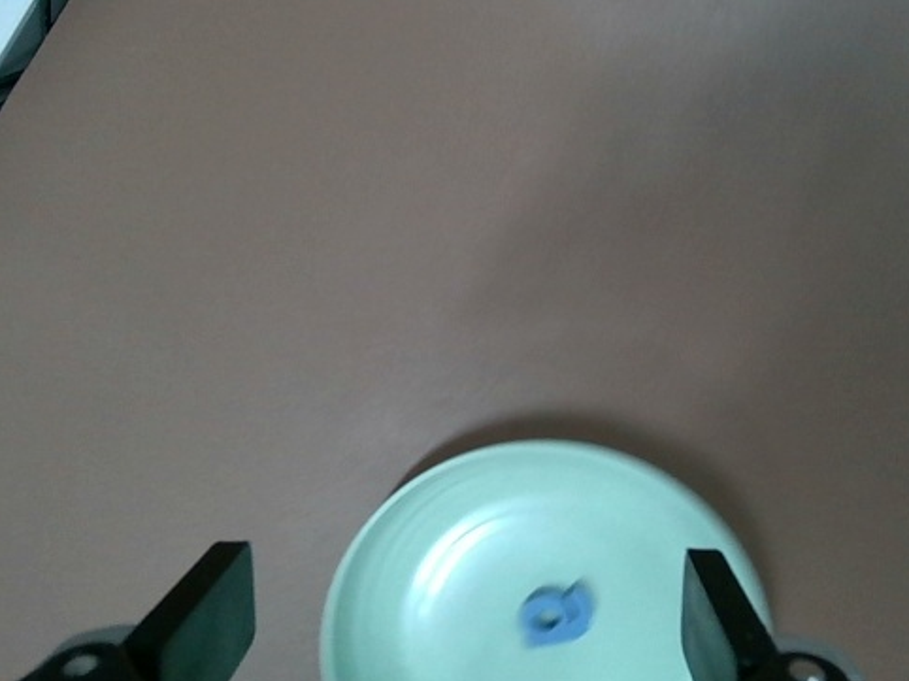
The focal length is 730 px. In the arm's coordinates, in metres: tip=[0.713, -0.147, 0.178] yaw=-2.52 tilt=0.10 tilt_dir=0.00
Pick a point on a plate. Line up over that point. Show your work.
Plate: pixel (500, 619)
Going straight down, the gripper lands at: (523, 439)
Error right in the picture ≈ -0.015 m
Error up in the picture ≈ -0.091 m
Picture right, in the arm's axes = (cos(yaw), sin(yaw)) = (cos(-2.52), sin(-2.52)) = (-0.813, -0.582)
Picture up, in the arm's axes = (-sin(yaw), cos(yaw)) = (0.582, -0.813)
Move = error right * picture right + error up * picture up = -0.015 * (-0.813, -0.582) + (-0.091) * (0.582, -0.813) = (-0.041, 0.083) m
Target = tip + move = (0.713, -0.147) + (-0.041, 0.083) = (0.672, -0.064) m
Distance to move = sqrt((-0.041)^2 + 0.083^2) = 0.093 m
Lined up to begin with (within 0.02 m)? 0.093 >= 0.02, so no
